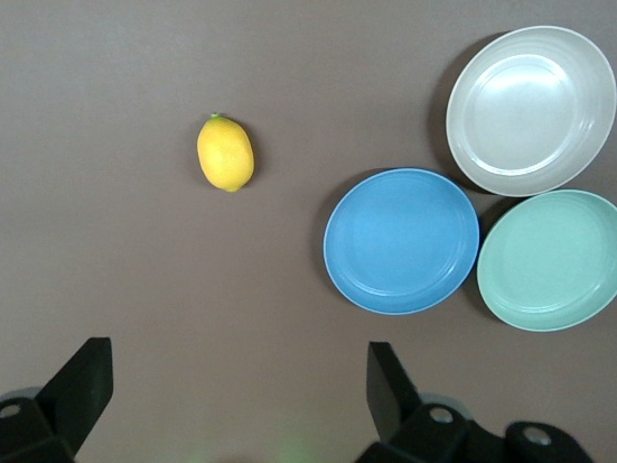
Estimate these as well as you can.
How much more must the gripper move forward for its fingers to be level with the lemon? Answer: 13.0 inches
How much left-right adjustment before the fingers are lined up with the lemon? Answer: left 1.5 inches
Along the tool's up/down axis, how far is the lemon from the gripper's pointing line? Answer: up 3.3 inches
